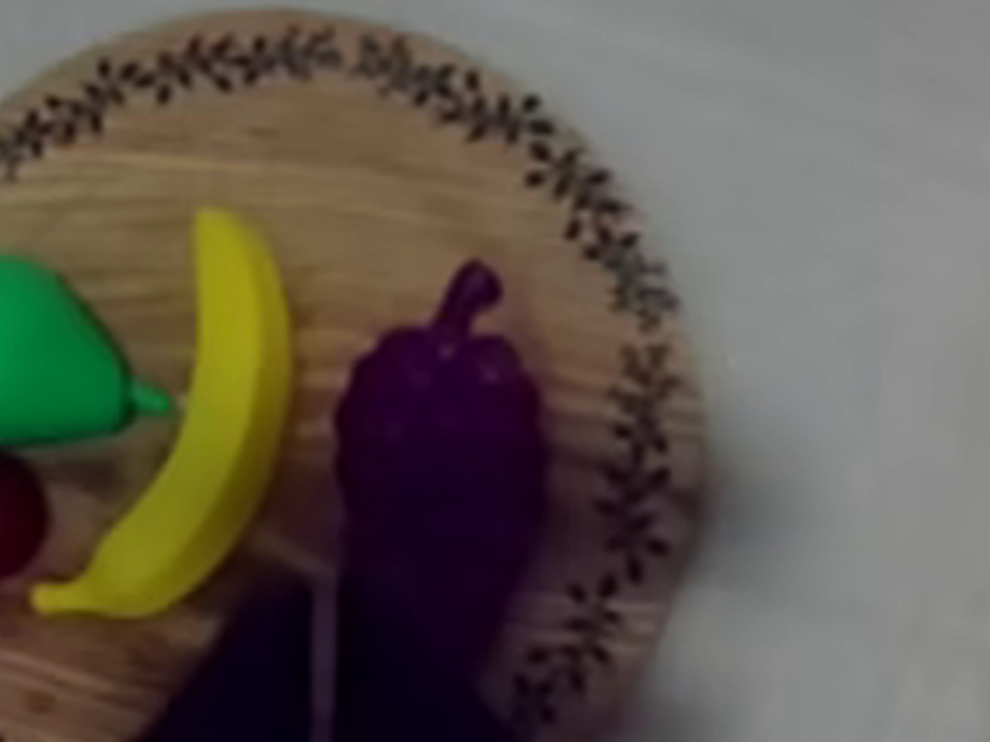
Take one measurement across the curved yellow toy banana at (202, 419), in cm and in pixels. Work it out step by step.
True span: about 12.4 cm
Edge pixels: (117, 614), (272, 261)
Span in pixels = sqrt((272 - 117)^2 + (614 - 261)^2) = 386 px
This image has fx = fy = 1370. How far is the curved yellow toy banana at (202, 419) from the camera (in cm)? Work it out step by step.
Distance from the camera = focal length * true span / span in pixels = 1370 * 12.4 / 386 = 44.0 cm
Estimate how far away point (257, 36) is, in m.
0.483
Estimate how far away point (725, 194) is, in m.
0.458
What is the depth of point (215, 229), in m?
0.450
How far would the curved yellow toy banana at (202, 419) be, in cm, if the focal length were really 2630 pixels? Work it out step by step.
Distance from the camera = focal length * true span / span in pixels = 2630 * 12.4 / 386 = 84.5 cm
